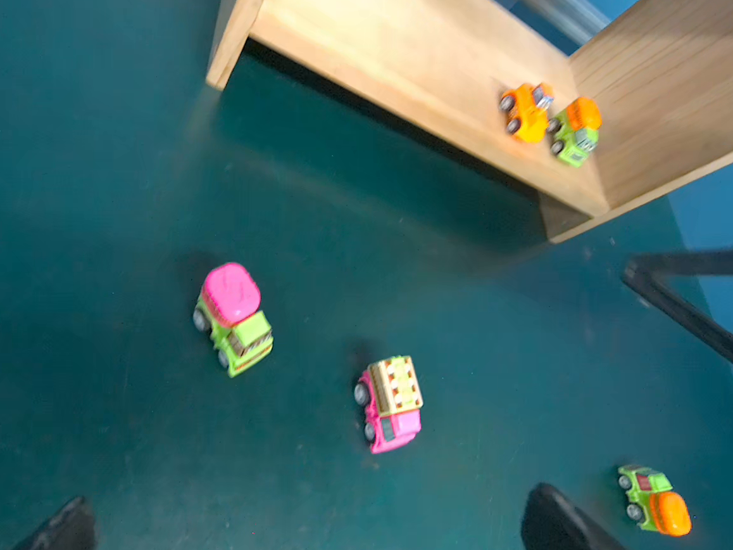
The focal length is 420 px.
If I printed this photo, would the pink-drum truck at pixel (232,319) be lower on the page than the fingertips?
No
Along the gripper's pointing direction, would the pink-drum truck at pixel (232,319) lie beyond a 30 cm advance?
No
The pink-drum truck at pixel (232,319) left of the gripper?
Yes
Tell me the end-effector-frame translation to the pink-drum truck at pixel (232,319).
3.6 cm left, 3.4 cm down, 12.3 cm forward
